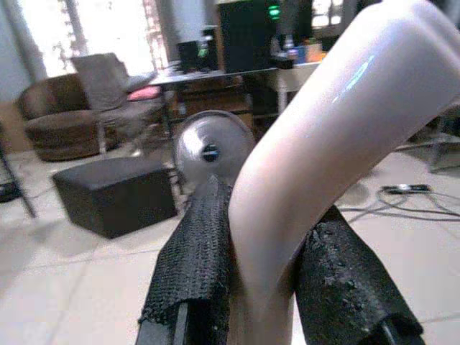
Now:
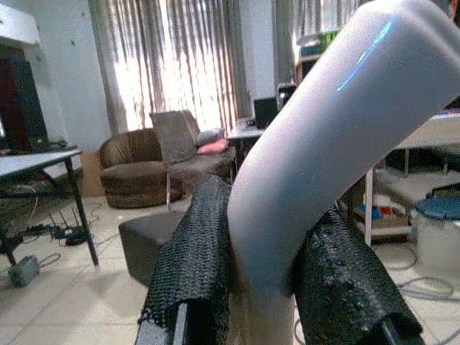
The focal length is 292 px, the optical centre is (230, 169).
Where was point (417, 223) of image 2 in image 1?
hidden
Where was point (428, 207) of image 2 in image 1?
hidden
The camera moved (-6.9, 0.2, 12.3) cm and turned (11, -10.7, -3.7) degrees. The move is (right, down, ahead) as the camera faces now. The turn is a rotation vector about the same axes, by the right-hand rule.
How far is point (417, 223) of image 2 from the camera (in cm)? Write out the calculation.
Same point in image 1: hidden, so can't triangulate
Depth ≈ 122.7 cm
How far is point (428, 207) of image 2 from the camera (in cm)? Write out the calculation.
Same point in image 1: hidden, so can't triangulate
Depth ≈ 118.4 cm
